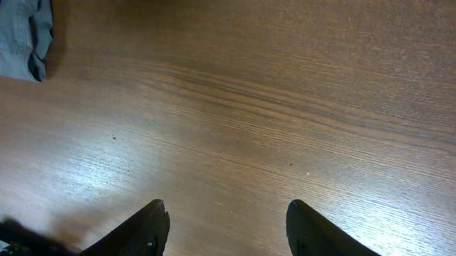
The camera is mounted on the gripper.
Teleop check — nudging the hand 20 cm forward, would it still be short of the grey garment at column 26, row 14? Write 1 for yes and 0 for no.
1

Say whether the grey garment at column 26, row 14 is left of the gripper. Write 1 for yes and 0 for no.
1

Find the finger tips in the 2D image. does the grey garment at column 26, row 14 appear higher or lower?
higher

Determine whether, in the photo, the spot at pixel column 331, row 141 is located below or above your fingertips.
above

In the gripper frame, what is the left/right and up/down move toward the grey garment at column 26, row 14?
left: 27.9 cm / up: 8.2 cm

